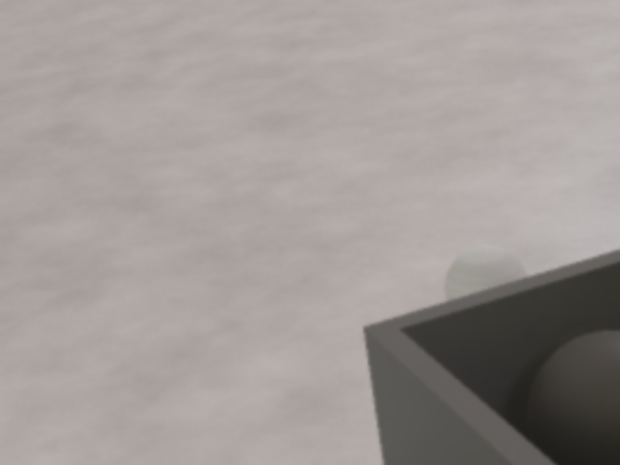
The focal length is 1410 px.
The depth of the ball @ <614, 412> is 0.521 metres.
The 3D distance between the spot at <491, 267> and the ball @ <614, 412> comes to 0.185 metres.
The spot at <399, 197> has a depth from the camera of 0.914 metres.
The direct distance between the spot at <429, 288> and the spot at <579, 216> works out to 0.121 metres.
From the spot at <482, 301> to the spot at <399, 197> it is 0.343 metres.
